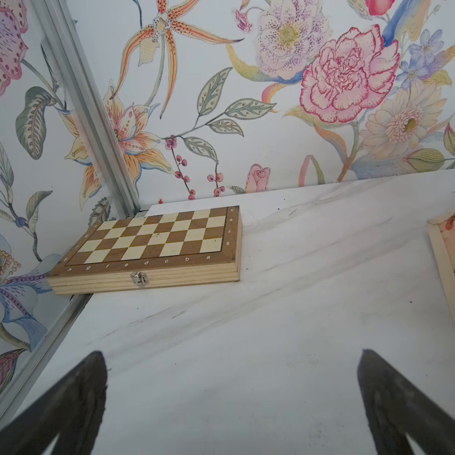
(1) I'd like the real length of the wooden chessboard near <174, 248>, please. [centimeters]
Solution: 24.0cm
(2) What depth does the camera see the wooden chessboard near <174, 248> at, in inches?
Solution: 12.7in
